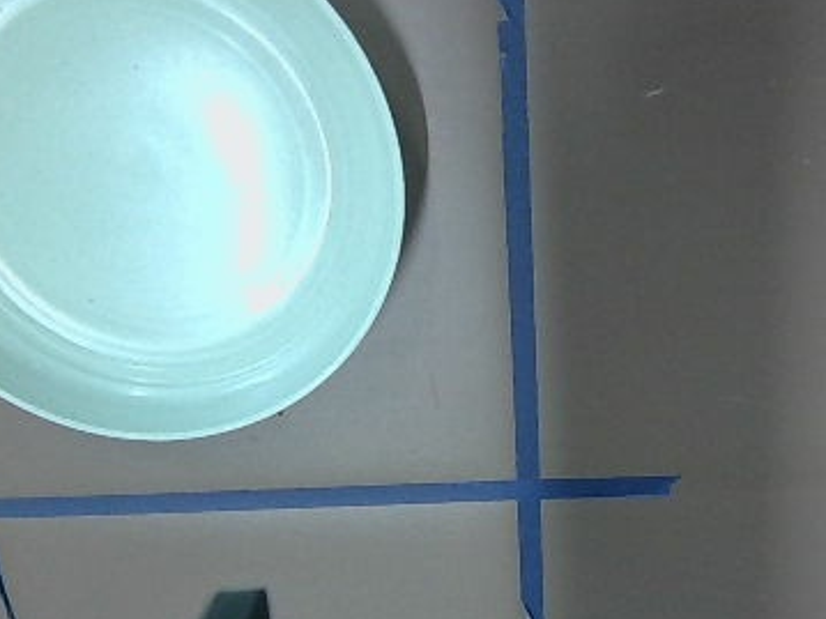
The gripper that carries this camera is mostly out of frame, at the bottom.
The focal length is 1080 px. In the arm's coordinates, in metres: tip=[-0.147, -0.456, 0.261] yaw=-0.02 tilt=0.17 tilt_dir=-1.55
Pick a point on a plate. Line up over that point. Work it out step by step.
Plate: at (120, 148)
Where the gripper would land: (554, 196)
Gap right in the image ≈ -0.156 m
Gap up in the image ≈ 0.022 m
Image right, in the arm's axes = (cos(yaw), sin(yaw)) = (cos(-0.02), sin(-0.02)) = (1.000, -0.020)
Image up, in the arm's axes = (-sin(yaw), cos(yaw)) = (0.020, 1.000)
Move = gap right × image right + gap up × image up = -0.156 × (1.000, -0.020) + 0.022 × (0.020, 1.000) = (-0.156, 0.025) m
New position = tip + move = (-0.147, -0.456) + (-0.156, 0.025) = (-0.303, -0.431) m
Distance to move = √((-0.156)² + 0.025²) = 0.158 m
Lined up to begin with (within 0.02 m)? 0.158 ≥ 0.02, so no
